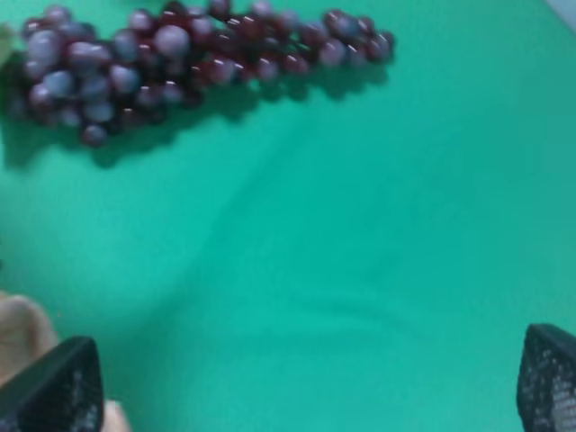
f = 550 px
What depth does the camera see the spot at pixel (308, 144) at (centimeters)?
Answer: Maybe 41.0 centimeters.
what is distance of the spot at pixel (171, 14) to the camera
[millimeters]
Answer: It's roughly 356 millimeters from the lens.
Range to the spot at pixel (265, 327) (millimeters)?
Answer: That's 376 millimeters.
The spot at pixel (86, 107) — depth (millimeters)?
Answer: That's 352 millimeters.
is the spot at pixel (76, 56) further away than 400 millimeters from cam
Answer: no
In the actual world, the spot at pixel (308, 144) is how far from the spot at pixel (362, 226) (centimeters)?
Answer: It comes to 7.3 centimeters.
